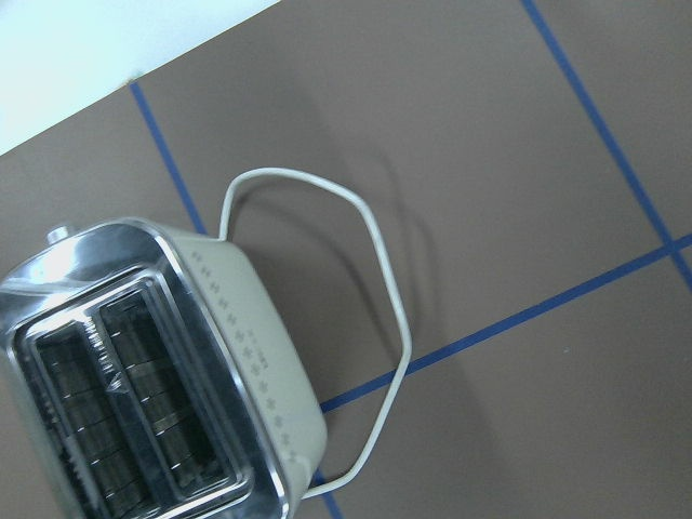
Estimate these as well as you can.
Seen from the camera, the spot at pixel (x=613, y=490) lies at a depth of 46.1 cm.
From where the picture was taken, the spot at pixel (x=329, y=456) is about 49.7 cm away.
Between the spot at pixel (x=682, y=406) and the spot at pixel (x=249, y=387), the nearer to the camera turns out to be the spot at pixel (x=249, y=387).
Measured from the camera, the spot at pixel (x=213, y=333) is 33.0 cm away.
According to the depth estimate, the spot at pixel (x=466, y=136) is 49.5 cm from the camera.
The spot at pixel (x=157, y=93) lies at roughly 54.1 cm from the camera.
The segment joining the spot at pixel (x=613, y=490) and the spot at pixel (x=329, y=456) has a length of 26.6 cm.
